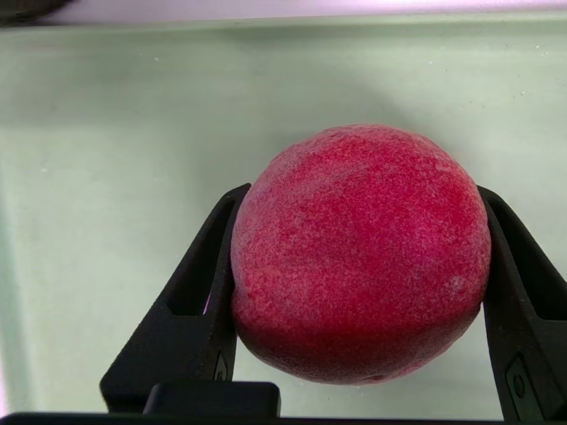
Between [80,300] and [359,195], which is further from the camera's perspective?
[80,300]

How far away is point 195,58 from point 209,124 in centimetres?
2.7

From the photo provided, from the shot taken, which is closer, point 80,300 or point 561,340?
point 561,340

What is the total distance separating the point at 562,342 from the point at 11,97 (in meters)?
0.23

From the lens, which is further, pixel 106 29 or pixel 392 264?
pixel 106 29

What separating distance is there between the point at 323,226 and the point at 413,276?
2.2 cm

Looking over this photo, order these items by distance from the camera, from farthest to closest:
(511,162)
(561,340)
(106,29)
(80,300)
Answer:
(80,300), (106,29), (511,162), (561,340)

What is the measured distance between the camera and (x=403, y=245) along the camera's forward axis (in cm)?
7.8

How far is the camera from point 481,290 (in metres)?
0.08

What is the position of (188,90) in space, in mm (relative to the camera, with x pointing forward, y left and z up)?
(166, 39, 51)

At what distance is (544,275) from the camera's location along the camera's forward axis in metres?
0.08

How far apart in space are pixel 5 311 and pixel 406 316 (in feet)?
0.76

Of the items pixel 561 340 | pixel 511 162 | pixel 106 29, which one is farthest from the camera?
pixel 106 29

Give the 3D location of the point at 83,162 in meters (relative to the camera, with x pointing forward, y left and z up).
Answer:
(0.188, 0.092, 0.023)

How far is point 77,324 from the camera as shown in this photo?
0.21 m

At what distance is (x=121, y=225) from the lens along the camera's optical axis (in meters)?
0.19

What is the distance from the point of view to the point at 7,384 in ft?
0.76

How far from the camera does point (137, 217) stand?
0.606 ft

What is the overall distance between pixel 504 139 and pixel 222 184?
0.373 feet

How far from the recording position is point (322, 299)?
0.08 metres

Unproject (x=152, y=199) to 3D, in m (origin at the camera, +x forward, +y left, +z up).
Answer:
(0.181, 0.059, 0.006)

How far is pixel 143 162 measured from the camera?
0.18 meters
